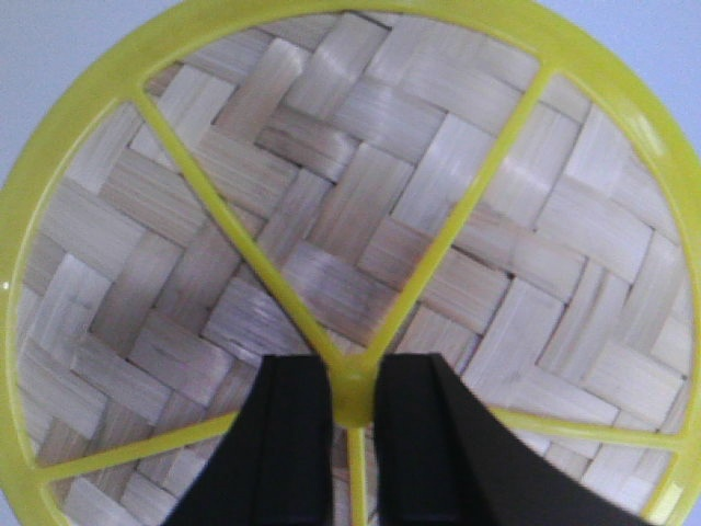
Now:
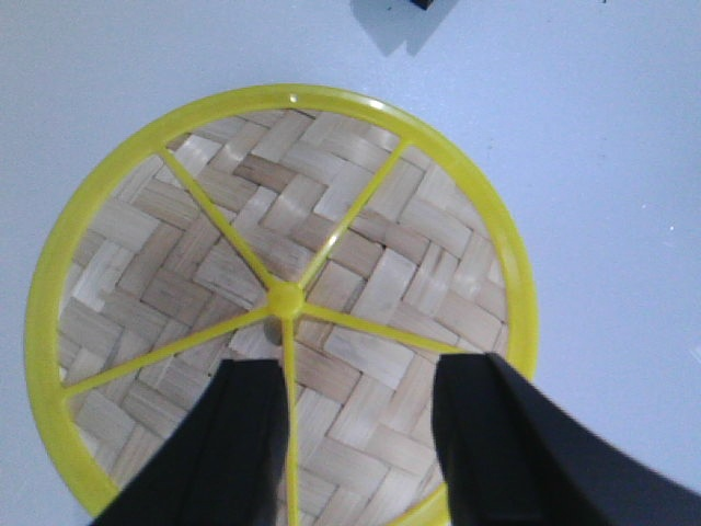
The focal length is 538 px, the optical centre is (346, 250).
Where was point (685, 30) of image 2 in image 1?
out of view
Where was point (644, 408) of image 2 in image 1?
out of view
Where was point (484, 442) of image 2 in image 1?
on the gripper
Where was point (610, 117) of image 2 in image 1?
out of view
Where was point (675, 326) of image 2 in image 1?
out of view
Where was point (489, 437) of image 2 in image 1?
on the gripper
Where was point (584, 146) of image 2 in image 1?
out of view
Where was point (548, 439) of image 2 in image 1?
on the gripper
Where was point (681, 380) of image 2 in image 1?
out of view
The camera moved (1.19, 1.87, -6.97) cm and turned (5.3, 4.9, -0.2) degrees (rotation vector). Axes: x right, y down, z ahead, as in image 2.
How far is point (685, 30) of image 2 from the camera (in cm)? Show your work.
In image 1: out of view, so can't triangulate
Estimated depth ≈ 44.5 cm
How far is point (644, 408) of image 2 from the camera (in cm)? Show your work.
In image 1: out of view, so can't triangulate
Estimated depth ≈ 37.1 cm
